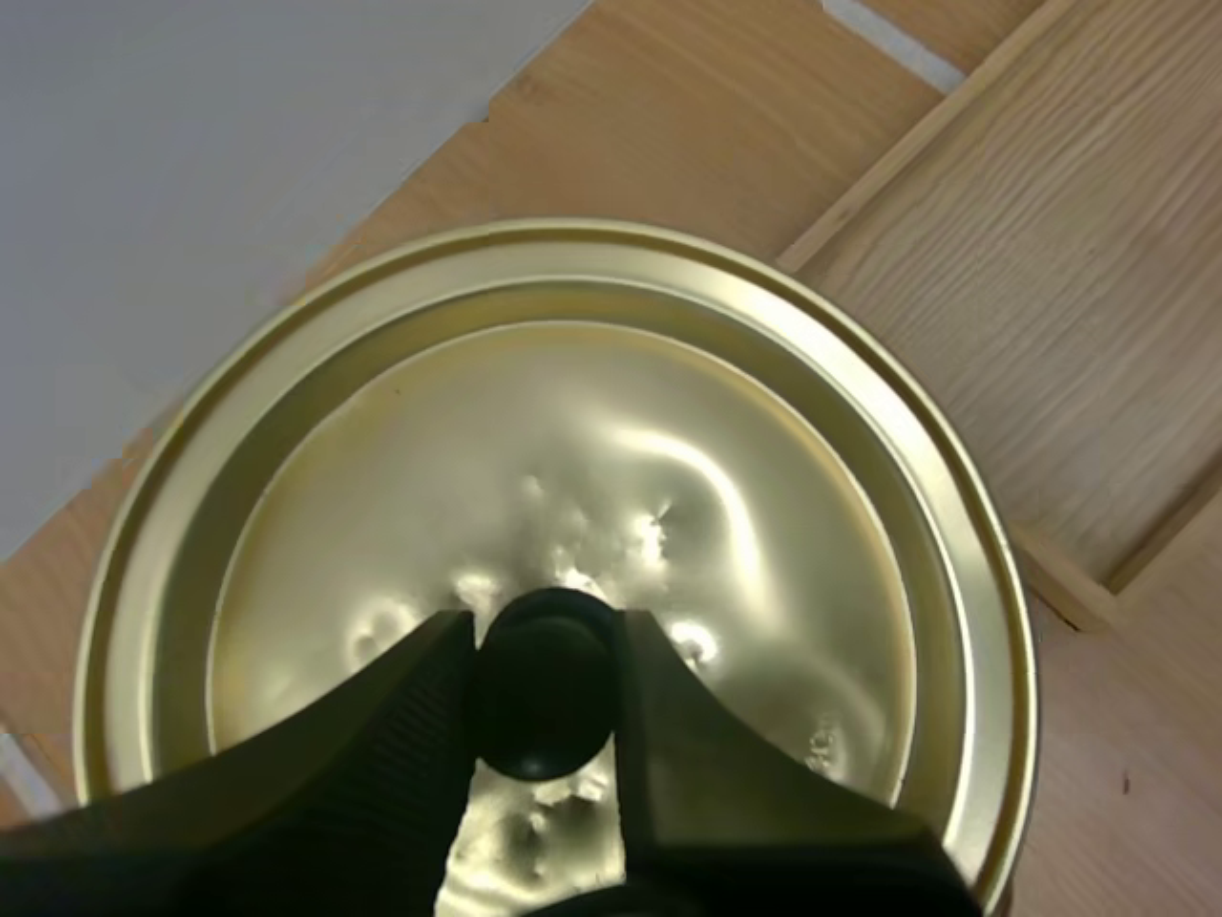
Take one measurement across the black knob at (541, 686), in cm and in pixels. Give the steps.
True size ≈ 3.0 cm
Endpoints: (541, 591), (541, 780)
Apparent size = 780 - 591 = 189 px
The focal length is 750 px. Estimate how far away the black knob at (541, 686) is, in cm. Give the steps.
Depth = focal length · true size / apparent size = 750 · 3.0 / 189 = 11.9 cm
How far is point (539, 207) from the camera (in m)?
0.300
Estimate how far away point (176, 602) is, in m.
0.141
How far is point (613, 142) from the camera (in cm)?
30.2
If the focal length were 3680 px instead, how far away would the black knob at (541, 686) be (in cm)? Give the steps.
Depth = focal length · true size / apparent size = 3680 · 3.0 / 189 = 58.4 cm
